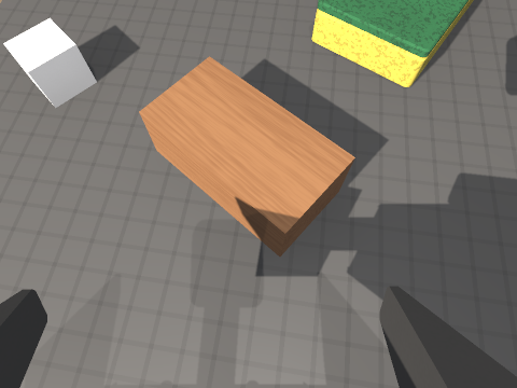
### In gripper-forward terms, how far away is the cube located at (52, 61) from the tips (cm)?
The cube located at (52, 61): 15.1 cm.

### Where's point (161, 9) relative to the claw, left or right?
left

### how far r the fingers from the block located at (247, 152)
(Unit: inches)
The fingertips are 3.5 in from the block located at (247, 152).

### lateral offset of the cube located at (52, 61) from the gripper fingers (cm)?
10.2 cm left to line up with the cube located at (52, 61).

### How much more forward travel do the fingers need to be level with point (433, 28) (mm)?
161 mm from the fingertips.

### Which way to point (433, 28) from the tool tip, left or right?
It's right for point (433, 28).

